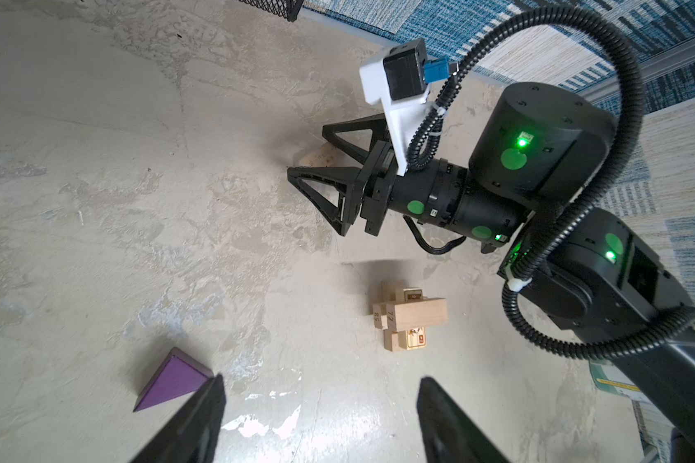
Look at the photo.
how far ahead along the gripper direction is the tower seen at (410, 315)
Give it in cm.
About 15.0 centimeters.
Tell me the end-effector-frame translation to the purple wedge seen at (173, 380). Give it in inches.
It's 4.4 inches to the left, 4.7 inches down and 3.0 inches forward.
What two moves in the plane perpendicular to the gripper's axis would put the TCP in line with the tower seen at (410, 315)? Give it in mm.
Aligning the claw with the tower seen at (410, 315) in the gripper's own frame takes 96 millimeters to the right and 138 millimeters down.
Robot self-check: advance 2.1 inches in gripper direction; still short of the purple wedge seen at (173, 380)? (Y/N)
Y
